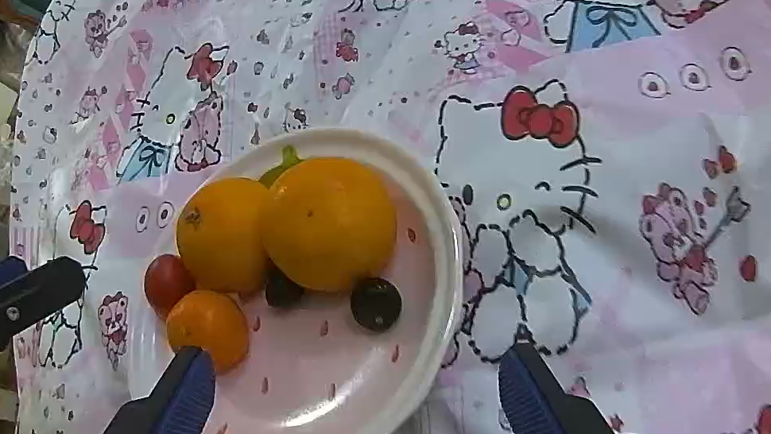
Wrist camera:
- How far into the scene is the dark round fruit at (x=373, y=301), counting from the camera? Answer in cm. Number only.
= 21.7
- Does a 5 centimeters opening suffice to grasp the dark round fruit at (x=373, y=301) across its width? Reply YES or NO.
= YES
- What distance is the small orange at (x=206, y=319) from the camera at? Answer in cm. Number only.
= 23.5
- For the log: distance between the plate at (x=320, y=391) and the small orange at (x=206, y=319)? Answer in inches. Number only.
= 2.6
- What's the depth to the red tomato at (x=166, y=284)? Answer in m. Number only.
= 0.257
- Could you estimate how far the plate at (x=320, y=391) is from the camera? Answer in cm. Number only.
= 22.7
